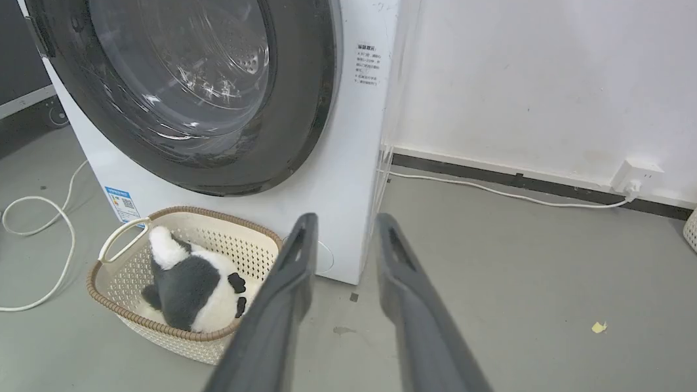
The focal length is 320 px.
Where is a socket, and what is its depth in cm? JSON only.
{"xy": [643, 172], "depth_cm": 84.3}
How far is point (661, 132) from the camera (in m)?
0.807
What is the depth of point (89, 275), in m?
0.508
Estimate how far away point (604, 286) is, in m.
0.729
